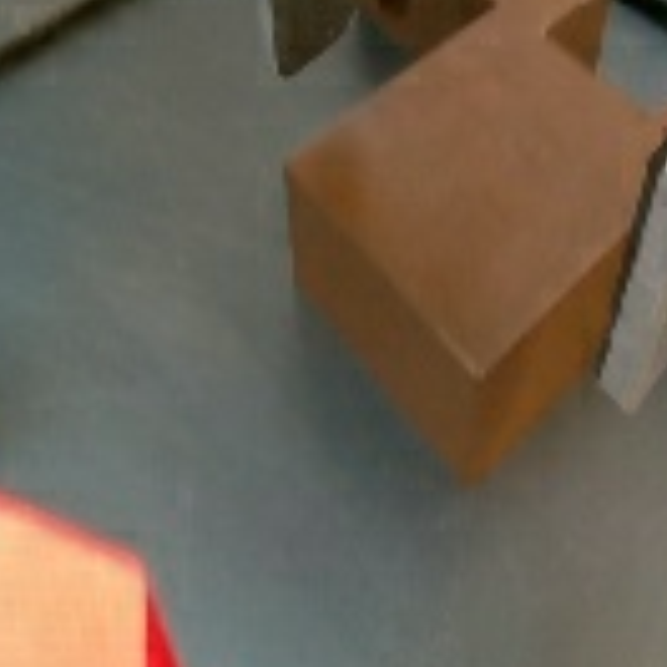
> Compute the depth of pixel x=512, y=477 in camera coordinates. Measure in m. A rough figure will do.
Its depth is about 0.17 m.
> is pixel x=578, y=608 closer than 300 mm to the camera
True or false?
True
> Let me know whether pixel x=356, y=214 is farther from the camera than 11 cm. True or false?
True
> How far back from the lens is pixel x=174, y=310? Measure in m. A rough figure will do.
Its depth is about 0.19 m.
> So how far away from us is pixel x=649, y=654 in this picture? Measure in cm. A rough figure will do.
It's roughly 14 cm from the lens.
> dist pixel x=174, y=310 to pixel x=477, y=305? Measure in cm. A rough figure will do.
About 8 cm.
